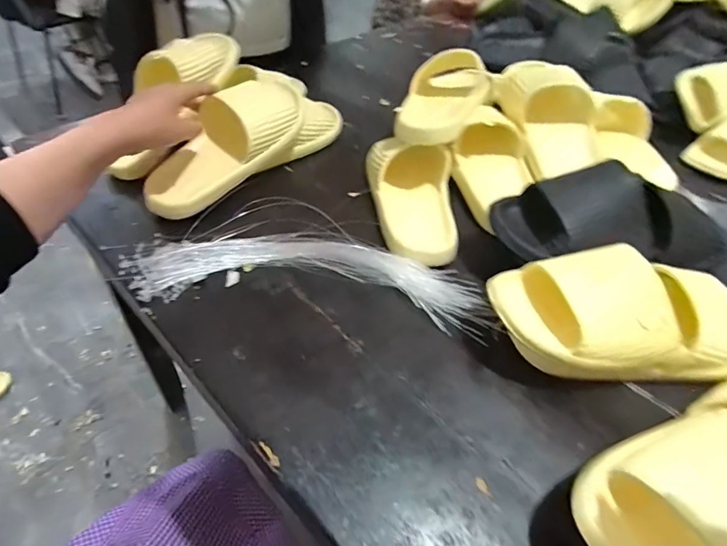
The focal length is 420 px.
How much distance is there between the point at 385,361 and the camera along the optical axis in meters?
0.400

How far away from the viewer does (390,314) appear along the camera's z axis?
442 millimetres

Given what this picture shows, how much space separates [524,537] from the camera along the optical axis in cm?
32.1

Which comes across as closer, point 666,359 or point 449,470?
point 449,470

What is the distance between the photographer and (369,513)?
0.314 metres

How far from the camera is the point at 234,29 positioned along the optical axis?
0.800 metres

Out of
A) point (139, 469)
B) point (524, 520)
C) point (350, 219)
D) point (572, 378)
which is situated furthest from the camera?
point (139, 469)

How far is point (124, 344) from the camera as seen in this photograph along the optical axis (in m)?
1.424

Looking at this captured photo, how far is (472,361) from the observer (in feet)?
1.355

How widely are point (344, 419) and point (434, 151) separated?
43.5 centimetres

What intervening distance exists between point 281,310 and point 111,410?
3.621 ft

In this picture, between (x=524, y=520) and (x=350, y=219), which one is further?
(x=350, y=219)

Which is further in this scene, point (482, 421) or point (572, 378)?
point (572, 378)

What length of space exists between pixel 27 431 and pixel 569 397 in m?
1.437

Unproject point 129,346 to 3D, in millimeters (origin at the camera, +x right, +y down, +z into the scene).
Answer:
(-798, 249, 1367)

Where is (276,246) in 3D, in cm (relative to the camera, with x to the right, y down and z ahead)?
(-9.9, -3.0, 47.2)

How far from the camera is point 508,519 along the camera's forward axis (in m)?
0.327

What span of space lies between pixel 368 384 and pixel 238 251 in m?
0.204

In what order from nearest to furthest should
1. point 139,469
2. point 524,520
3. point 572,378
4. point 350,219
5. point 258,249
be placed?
point 524,520 → point 572,378 → point 258,249 → point 350,219 → point 139,469

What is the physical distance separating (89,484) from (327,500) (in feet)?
3.688

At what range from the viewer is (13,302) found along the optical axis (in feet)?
4.759

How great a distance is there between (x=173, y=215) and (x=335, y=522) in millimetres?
363

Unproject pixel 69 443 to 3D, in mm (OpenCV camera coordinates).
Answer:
(-843, 489, 1131)
